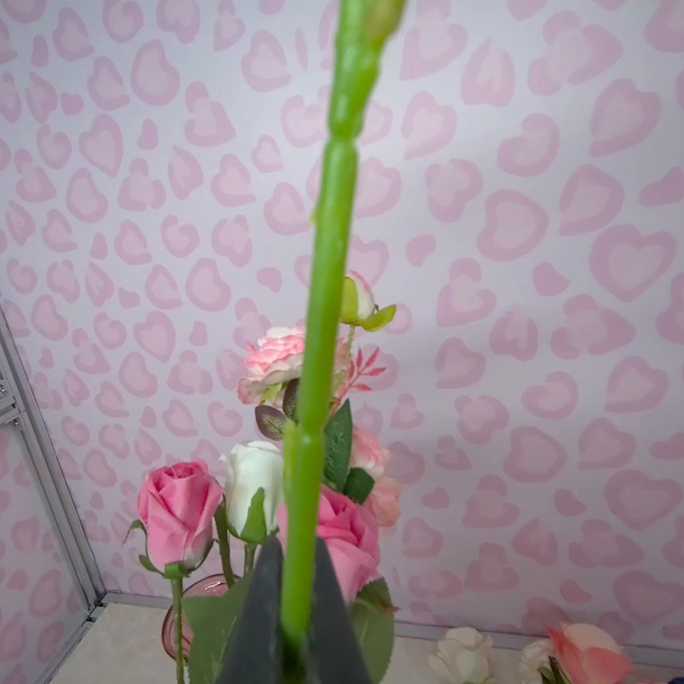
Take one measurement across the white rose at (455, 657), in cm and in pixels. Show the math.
Real span ≈ 7.4 cm
Opposite edges: (429, 657), (487, 657)
Apparent span = 487 − 429 = 58 px
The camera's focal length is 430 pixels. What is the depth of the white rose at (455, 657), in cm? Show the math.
Depth = focal length × real span / apparent span = 430 × 7.4 / 58 = 54.9 cm
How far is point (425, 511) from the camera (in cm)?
59.2
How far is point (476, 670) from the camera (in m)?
0.502
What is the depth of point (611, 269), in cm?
45.2
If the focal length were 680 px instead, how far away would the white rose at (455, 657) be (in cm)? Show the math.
Depth = focal length × real span / apparent span = 680 × 7.4 / 58 = 86.8 cm
